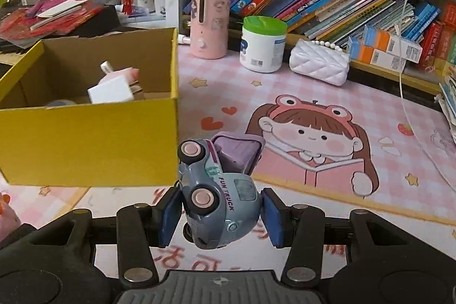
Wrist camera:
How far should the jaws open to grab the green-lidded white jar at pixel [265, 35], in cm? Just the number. 8.6
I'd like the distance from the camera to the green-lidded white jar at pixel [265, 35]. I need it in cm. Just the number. 50.4
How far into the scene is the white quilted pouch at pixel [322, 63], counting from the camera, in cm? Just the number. 51.0
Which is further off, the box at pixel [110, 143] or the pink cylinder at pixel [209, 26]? pink cylinder
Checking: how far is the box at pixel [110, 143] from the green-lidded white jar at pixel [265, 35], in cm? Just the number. 36.6
